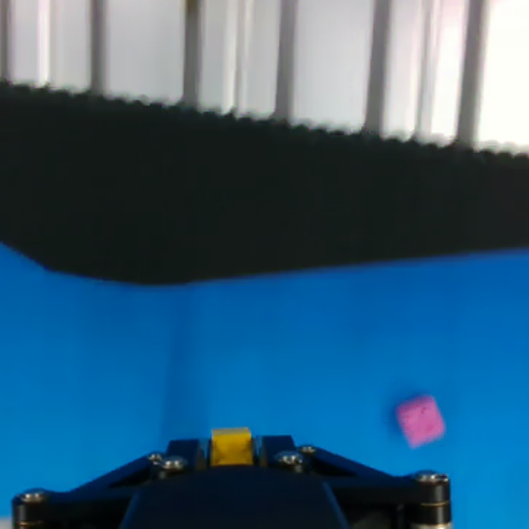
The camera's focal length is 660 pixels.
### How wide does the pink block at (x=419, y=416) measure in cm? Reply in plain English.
Approximately 1.9 cm.

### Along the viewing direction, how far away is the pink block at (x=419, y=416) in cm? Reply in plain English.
It's 31.2 cm away.

